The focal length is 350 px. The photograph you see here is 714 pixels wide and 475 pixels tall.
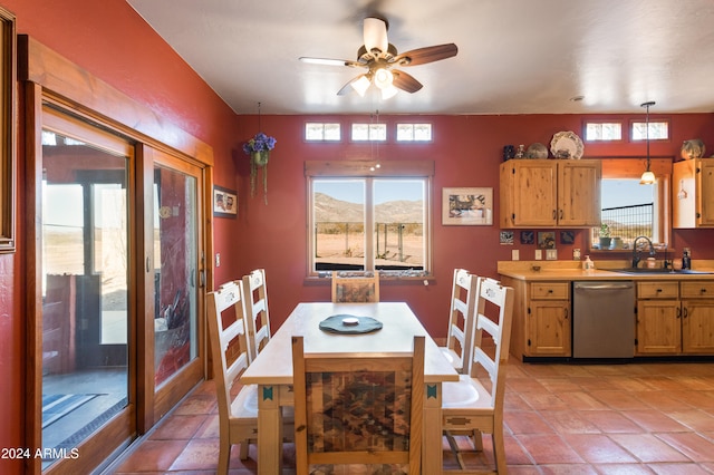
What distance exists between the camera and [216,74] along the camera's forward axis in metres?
3.09

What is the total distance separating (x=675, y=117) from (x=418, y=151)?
308cm

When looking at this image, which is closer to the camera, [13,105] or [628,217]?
[13,105]

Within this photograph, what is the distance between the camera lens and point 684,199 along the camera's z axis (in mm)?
3988

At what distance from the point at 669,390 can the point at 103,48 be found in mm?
4890

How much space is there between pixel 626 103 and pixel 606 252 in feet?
5.57

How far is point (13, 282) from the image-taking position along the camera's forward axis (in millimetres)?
1452

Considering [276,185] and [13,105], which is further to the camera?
[276,185]

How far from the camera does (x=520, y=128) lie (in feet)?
13.7

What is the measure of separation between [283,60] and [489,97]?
215 centimetres

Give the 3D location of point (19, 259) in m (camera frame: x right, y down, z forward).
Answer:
(-1.44, 0.09, 1.48)

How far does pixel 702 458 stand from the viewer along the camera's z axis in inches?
82.7

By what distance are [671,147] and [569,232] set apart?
159cm

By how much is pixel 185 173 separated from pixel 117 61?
1.08 metres

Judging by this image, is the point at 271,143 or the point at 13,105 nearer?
the point at 13,105

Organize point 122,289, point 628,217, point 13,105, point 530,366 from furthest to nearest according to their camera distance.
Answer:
point 628,217, point 530,366, point 122,289, point 13,105

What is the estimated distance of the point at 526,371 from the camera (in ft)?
11.3

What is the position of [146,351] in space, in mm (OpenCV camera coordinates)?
(-1424, 774, 2348)

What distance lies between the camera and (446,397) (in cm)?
184

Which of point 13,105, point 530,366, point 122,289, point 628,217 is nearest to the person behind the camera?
point 13,105

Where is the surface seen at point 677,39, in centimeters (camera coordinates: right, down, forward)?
(237, -146, 256)

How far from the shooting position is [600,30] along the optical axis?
96.6 inches

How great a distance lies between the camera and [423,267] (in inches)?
169
